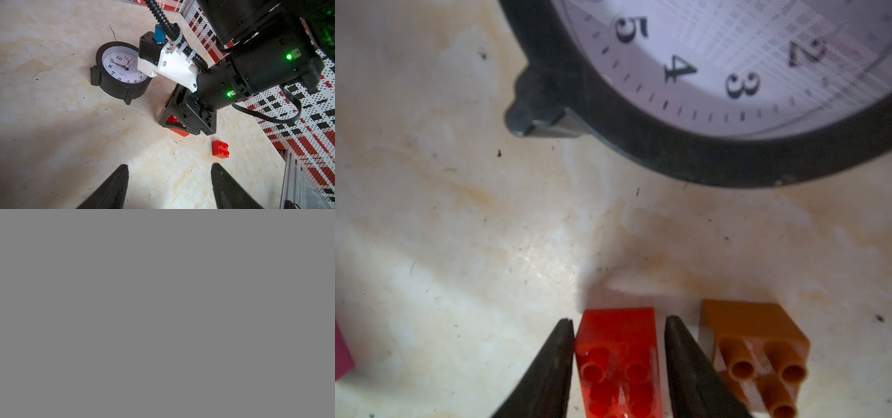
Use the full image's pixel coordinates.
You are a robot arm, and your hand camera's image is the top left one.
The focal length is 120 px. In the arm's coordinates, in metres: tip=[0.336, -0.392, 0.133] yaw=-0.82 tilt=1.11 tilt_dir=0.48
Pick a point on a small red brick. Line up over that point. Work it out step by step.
Small red brick: pixel (220, 148)
Going straight down, the gripper lands at: (133, 177)
Offset right in the picture ≈ 0.186 m
Offset up in the picture ≈ 0.056 m
Picture right, in the arm's axes = (cos(yaw), sin(yaw)) = (cos(-0.82), sin(-0.82)) = (0.682, -0.731)
Picture up, in the arm's axes = (-sin(yaw), cos(yaw)) = (0.731, 0.682)
Move = offset right × picture right + offset up × picture up = 0.186 × (0.682, -0.731) + 0.056 × (0.731, 0.682) = (0.168, -0.098) m
Goal = tip + move = (0.336, -0.392) + (0.168, -0.098) = (0.504, -0.490) m
Distance to move = √(0.168² + (-0.098)²) = 0.194 m
Lined up already (within 0.02 m)? 0.194 ≥ 0.02, so no
